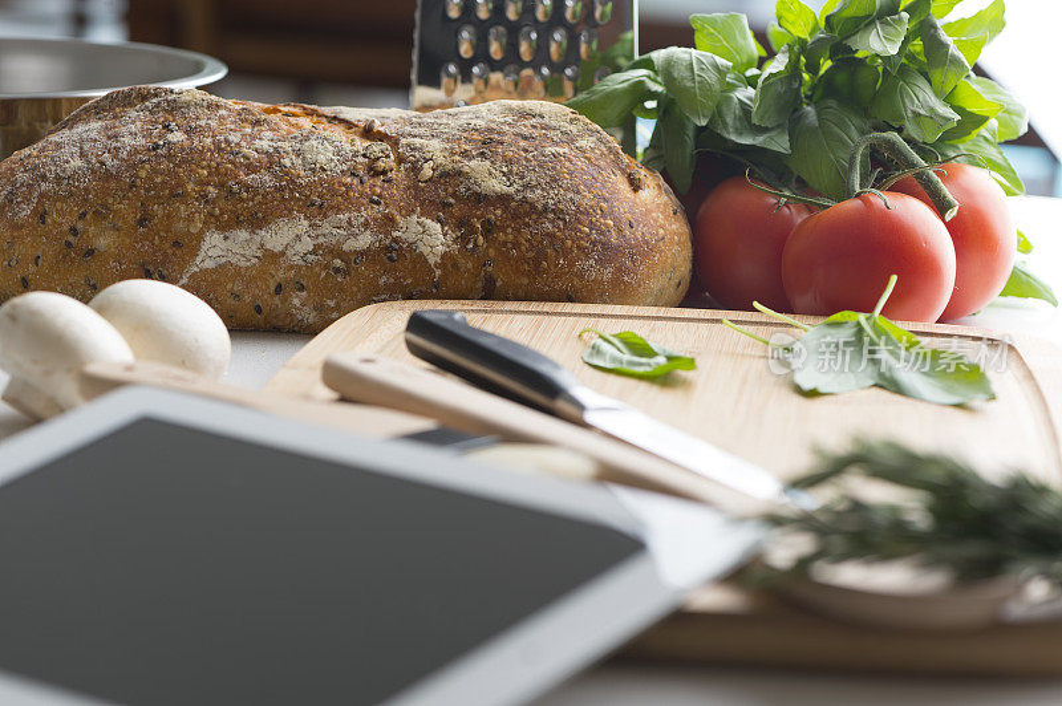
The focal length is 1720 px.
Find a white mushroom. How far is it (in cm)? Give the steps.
Pixel: (166, 325)
Edges: (100, 292), (228, 357)
Apparent size = sqrt((228 - 100)**2 + (357 - 292)**2) = 144 px
Real size ~ 5.2 cm
Distance = focal length * real size / apparent size = 1720 * 5.2 / 144 = 62.1 cm
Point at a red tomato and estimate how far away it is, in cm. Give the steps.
Pixel: (870, 258)
Edges: (782, 262), (953, 256)
Apparent size = sqrt((953 - 782)**2 + (262 - 256)**2) = 171 px
Real size ~ 7.2 cm
Distance = focal length * real size / apparent size = 1720 * 7.2 / 171 = 72.4 cm
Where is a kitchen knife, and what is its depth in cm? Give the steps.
Pixel: (580, 401)
Edges: (409, 321), (811, 508)
Apparent size = sqrt((811 - 409)**2 + (508 - 321)**2) = 443 px
Real size ~ 15.3 cm
Distance = focal length * real size / apparent size = 1720 * 15.3 / 443 = 59.4 cm
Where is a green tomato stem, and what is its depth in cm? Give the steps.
Pixel: (904, 162)
Edges: (852, 145), (957, 202)
Apparent size = sqrt((957 - 852)**2 + (202 - 145)**2) = 119 px
Real size ~ 5.1 cm
Distance = focal length * real size / apparent size = 1720 * 5.1 / 119 = 73.7 cm
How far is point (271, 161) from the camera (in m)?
0.735
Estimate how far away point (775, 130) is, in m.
0.776
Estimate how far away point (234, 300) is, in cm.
73.4
